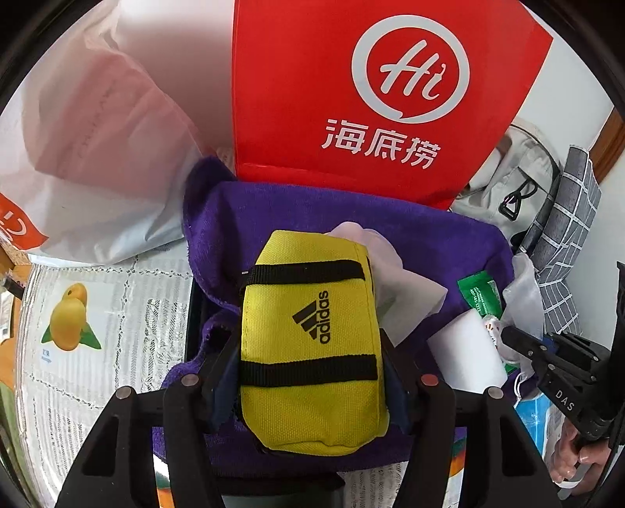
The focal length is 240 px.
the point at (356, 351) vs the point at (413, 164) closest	The point at (356, 351).
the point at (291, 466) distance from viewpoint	4 in.
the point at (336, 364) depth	4 in.
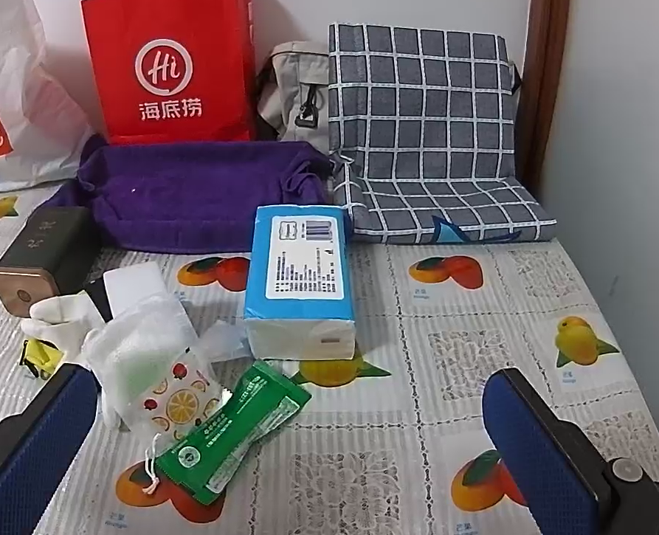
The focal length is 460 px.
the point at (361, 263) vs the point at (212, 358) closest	The point at (212, 358).
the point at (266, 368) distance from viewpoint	14 in.
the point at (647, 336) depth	20 in.
